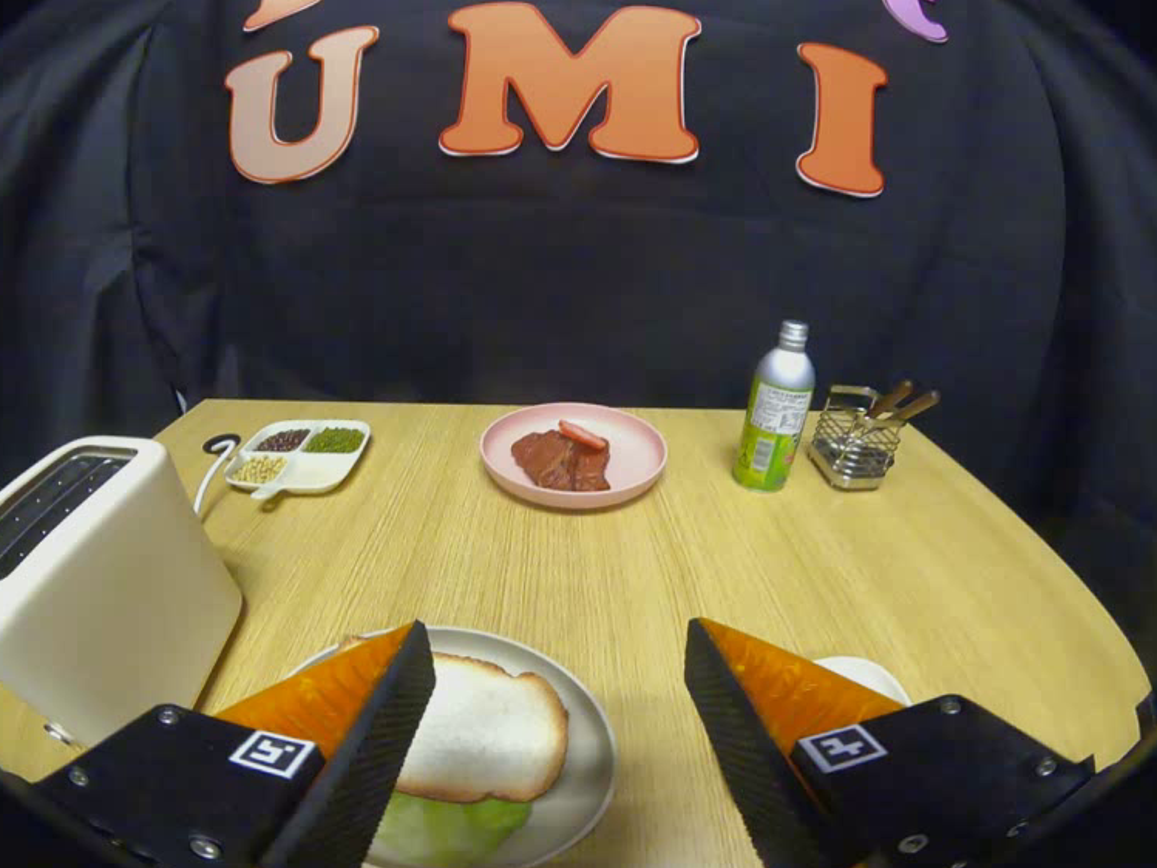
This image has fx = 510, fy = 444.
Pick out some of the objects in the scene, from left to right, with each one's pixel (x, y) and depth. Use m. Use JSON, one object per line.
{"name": "orange letter", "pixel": [257, 152], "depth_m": 0.647}
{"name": "white divided dish", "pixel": [303, 473], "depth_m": 0.495}
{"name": "bread slice", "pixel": [484, 731], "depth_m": 0.226}
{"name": "orange letter", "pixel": [637, 54], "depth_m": 0.518}
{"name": "pink plate", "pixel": [638, 450], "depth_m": 0.579}
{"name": "green silver bottle", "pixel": [783, 380], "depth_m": 0.454}
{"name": "orange letter", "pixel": [839, 156], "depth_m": 0.570}

